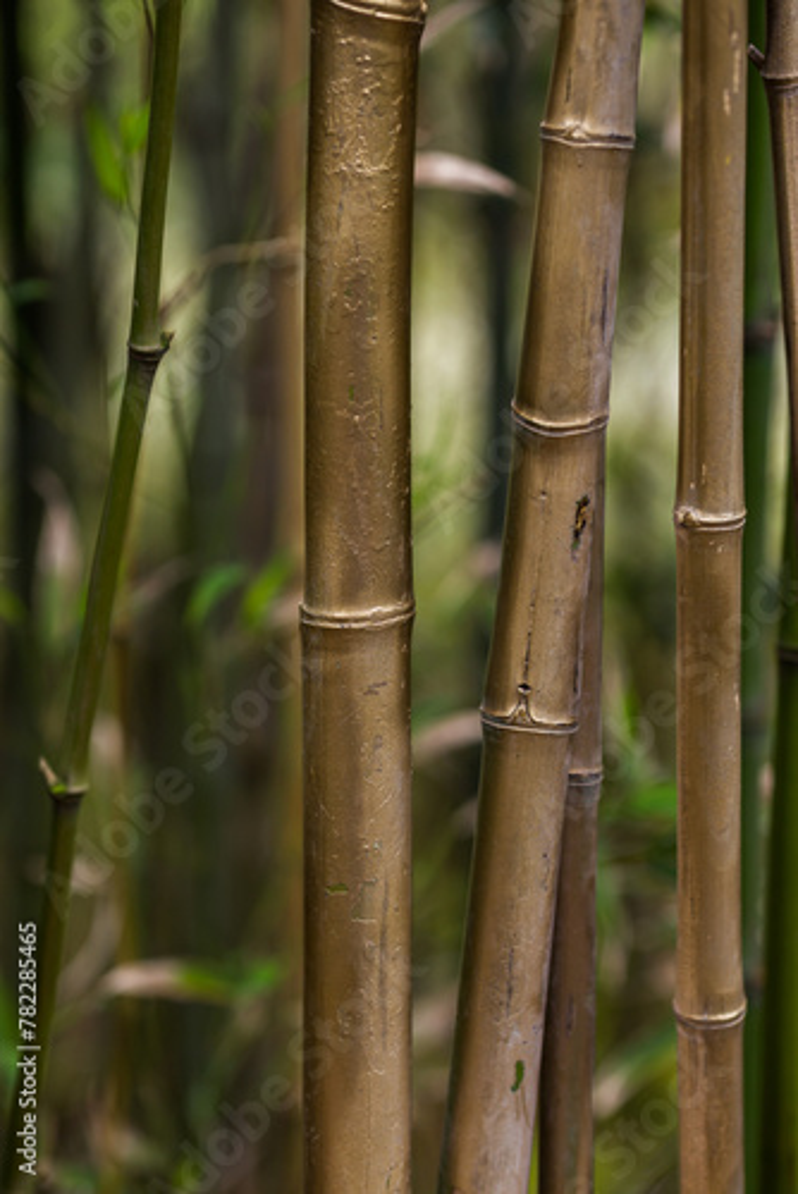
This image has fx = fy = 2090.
Camera-to-spot at (796, 665) range? Reply in plain English.
Answer:
The depth at the spot at (796, 665) is 93.5 cm.
Order the bamboo node ring at pixel (359, 617) and the bamboo leaf at pixel (192, 980) by distance to the camera: which is closest? Reply in plain English.
Answer:
Of the bamboo node ring at pixel (359, 617) and the bamboo leaf at pixel (192, 980), nearest the camera position is the bamboo node ring.
How far into the scene is the spot at (373, 860), counting from the camera? Reply in plain English.
Answer:
The z-distance from the camera to the spot at (373, 860) is 80.8 cm.
From the camera, how far is the spot at (576, 536)? Reply in plain English.
Answer:
The range from the camera to the spot at (576, 536) is 80.7 cm.
the depth at the spot at (328, 371)? Reply in plain English.
Answer:
The distance between the lens and the spot at (328, 371) is 78.1 cm.
